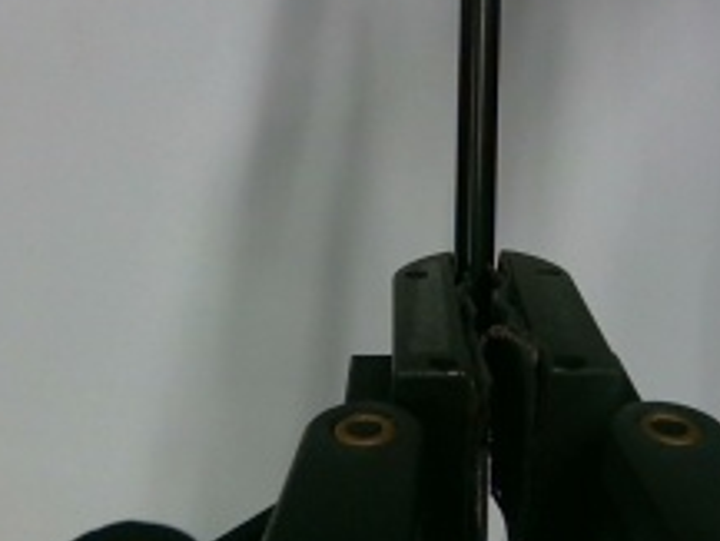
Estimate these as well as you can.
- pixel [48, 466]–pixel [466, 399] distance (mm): 246
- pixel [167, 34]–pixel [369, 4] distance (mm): 90
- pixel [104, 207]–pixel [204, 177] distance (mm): 44
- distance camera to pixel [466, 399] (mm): 76
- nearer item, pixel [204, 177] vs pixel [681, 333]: pixel [681, 333]
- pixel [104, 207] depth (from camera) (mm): 306
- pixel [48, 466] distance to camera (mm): 277
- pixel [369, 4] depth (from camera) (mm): 309
